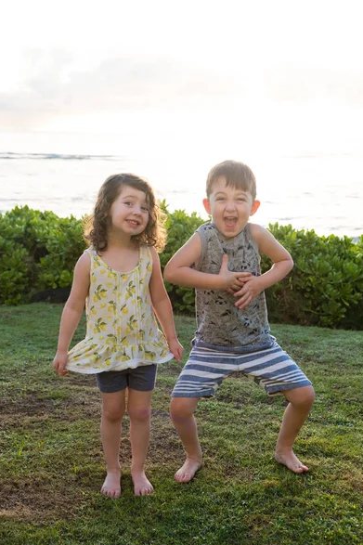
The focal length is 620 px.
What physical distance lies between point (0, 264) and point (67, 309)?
4365 mm

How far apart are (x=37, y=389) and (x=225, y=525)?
211 cm

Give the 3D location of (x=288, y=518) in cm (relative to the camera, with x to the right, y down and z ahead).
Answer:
(50, 116, 291)

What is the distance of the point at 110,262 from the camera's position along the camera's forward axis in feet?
10.4

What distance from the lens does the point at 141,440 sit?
10.6 ft

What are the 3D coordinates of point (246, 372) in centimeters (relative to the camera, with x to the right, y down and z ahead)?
(35, 54, 330)

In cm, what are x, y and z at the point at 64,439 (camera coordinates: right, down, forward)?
(-71, 101, 374)

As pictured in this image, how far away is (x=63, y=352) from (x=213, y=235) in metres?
1.01

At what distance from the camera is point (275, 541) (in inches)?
108

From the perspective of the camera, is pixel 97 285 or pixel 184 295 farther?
pixel 184 295

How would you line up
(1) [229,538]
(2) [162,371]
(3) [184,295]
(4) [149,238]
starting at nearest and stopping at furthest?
(1) [229,538] → (4) [149,238] → (2) [162,371] → (3) [184,295]

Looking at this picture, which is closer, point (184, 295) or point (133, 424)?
point (133, 424)

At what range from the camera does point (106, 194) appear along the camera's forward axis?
10.5ft

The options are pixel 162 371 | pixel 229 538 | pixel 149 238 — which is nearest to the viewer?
pixel 229 538

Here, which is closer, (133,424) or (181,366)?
(133,424)

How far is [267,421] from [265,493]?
2.99ft

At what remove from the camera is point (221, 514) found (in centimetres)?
294

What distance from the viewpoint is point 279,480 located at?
10.6 feet

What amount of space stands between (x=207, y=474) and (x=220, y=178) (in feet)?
5.21

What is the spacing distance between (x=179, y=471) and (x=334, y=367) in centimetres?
221

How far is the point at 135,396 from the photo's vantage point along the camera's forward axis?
318 centimetres

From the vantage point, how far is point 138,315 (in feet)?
10.4

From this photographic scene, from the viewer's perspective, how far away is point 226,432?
384cm
